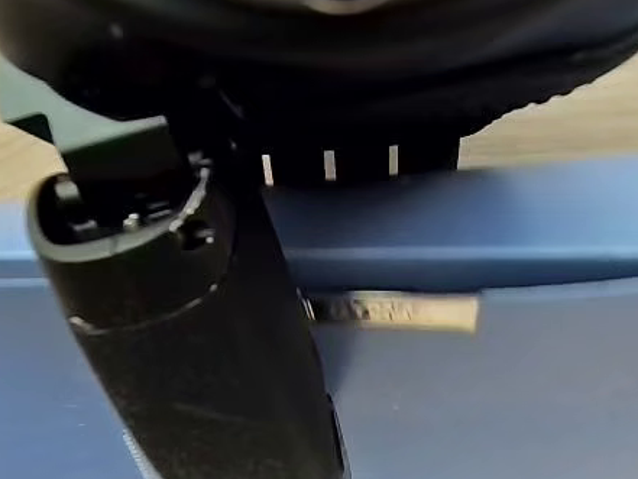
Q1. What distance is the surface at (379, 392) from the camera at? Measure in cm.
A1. Roughly 10.0 centimetres from the viewpoint.

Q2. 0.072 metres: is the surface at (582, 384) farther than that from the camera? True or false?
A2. true

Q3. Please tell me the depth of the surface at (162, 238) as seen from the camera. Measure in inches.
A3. I'd say 2.4 inches.

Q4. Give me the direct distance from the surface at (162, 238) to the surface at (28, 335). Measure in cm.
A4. ~9.2 centimetres

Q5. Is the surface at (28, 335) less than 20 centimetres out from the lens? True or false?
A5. true

